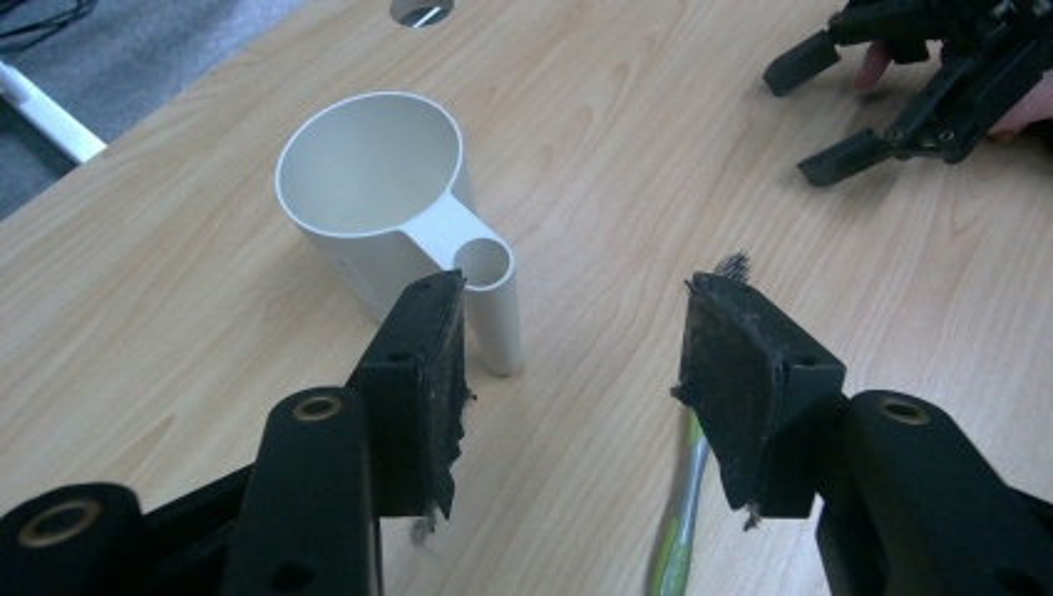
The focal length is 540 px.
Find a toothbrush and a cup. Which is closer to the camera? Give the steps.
Toothbrush: at (674, 557), depth ~ 21.9 cm
Cup: at (371, 177), depth ~ 25.8 cm
Compare the depths: 21.9 < 25.8
Closer: toothbrush
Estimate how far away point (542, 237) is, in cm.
30.5
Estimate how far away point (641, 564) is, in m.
0.23
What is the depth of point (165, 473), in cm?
25.4
